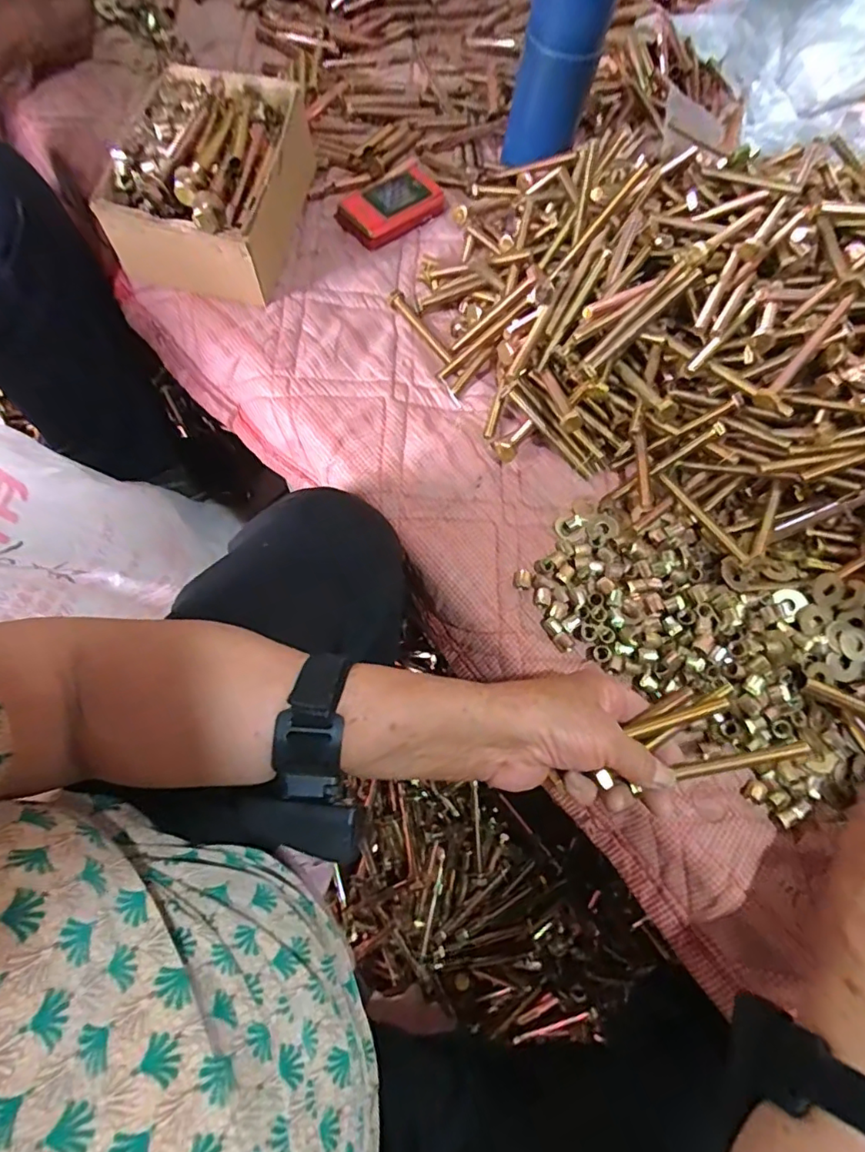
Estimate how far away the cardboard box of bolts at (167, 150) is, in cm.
48.6
